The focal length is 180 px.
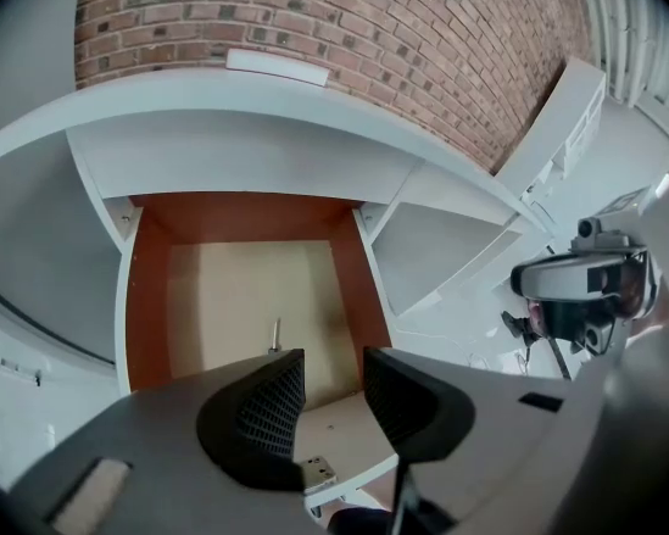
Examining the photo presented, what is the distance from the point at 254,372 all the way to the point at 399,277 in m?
0.904

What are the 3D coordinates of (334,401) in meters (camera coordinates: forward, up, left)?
(0.248, -0.205, -0.001)

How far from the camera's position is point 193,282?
23.0cm

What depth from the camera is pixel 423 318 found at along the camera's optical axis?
3.244ft

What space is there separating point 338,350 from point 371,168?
259 millimetres

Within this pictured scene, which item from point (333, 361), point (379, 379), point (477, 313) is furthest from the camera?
point (477, 313)

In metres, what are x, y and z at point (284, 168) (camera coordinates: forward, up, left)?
(0.139, 0.083, 0.042)

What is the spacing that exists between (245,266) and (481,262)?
0.998 m

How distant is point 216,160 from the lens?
112mm

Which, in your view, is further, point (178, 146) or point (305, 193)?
point (305, 193)

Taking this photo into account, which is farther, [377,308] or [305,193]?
[377,308]

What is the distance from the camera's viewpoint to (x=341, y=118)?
2.73 inches

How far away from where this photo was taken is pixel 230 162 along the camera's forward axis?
11.8 cm

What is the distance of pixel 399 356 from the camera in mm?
84

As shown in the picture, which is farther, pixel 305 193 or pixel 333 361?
pixel 333 361

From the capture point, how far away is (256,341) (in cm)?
24.1

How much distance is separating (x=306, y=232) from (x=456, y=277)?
94.4 cm

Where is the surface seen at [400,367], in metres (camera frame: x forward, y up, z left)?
(0.072, -0.043, -0.028)

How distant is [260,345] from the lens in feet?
0.791

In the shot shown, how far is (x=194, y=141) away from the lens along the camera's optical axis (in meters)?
0.094

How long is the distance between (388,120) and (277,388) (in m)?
0.138

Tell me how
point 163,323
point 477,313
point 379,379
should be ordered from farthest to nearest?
point 477,313, point 163,323, point 379,379

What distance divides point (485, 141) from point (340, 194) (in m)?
1.334
